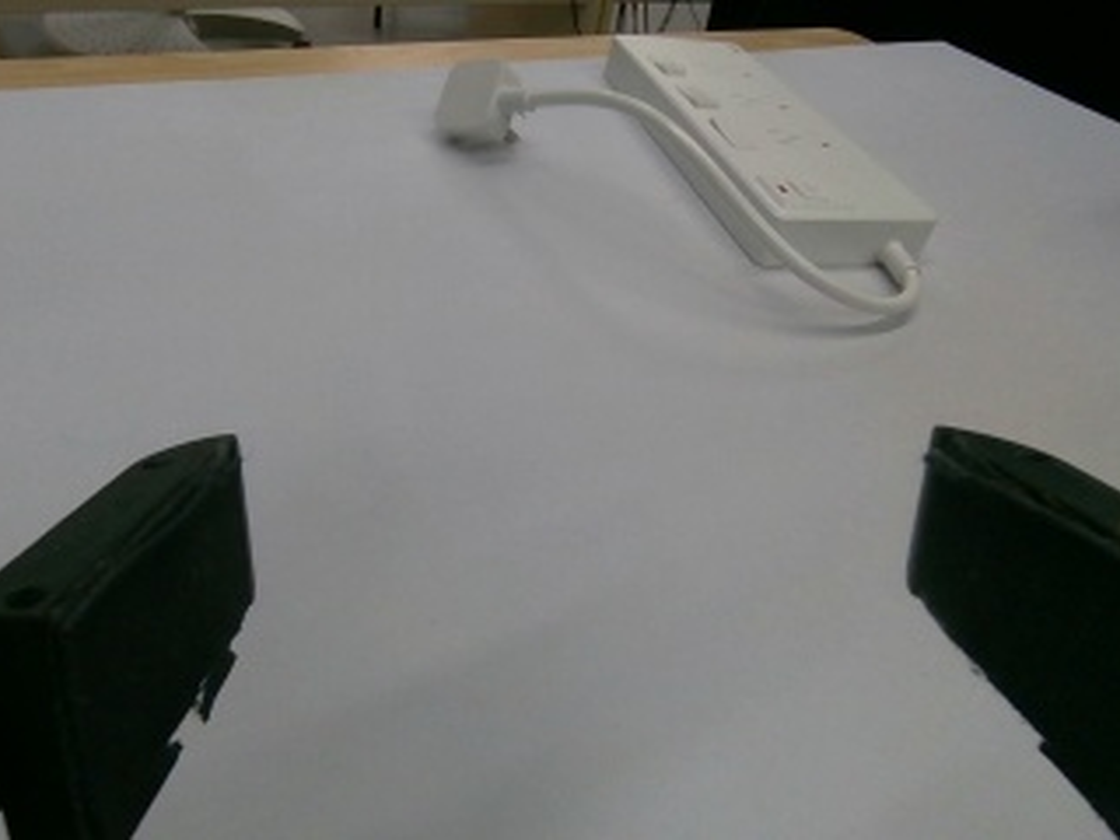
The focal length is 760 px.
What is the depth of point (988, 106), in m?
0.539
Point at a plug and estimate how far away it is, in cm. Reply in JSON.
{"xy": [481, 96], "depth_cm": 35.3}
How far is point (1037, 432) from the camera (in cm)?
27.5
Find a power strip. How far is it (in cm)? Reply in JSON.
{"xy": [824, 190], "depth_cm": 33.6}
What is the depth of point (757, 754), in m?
0.175
